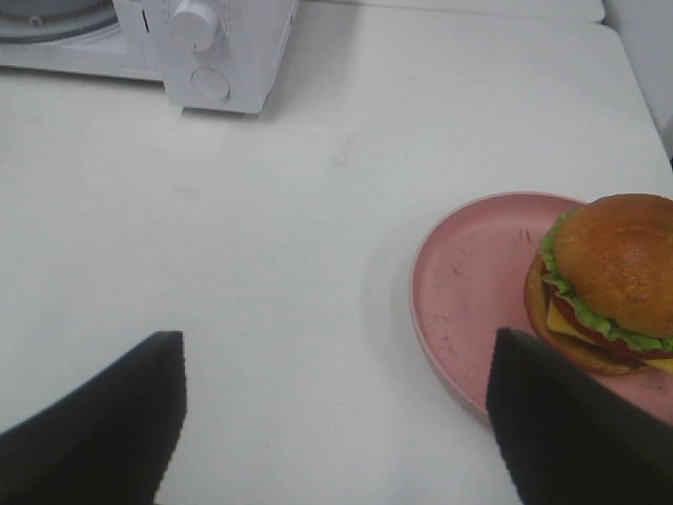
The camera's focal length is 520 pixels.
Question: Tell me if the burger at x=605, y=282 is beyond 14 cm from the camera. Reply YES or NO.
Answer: YES.

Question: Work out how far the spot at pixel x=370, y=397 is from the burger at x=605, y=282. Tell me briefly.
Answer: 16.6 cm or so.

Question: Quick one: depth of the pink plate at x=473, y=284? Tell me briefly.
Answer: I'd estimate 40.9 cm.

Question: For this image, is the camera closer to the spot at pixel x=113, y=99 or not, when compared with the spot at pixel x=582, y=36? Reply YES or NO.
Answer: YES.

